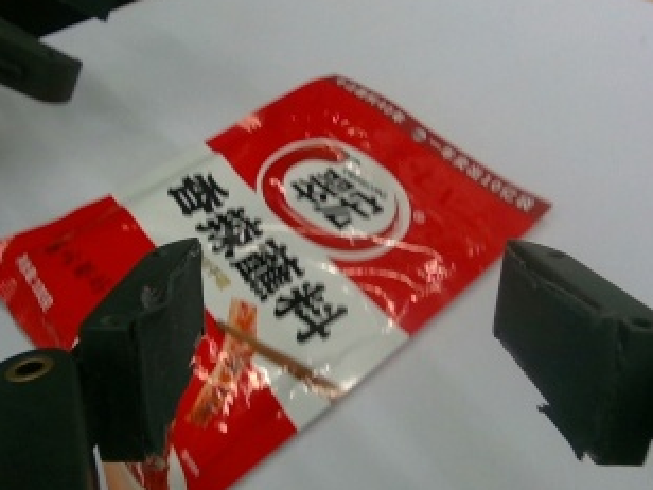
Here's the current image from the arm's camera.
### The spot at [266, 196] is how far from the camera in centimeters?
approximately 23.4 cm

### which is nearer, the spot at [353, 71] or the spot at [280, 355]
the spot at [280, 355]

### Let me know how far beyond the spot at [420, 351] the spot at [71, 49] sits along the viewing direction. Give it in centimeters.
approximately 12.1 cm

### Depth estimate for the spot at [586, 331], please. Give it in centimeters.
approximately 7.4 cm

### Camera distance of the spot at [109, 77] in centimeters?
approximately 29.8 cm

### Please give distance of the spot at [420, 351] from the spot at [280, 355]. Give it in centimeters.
approximately 5.9 cm

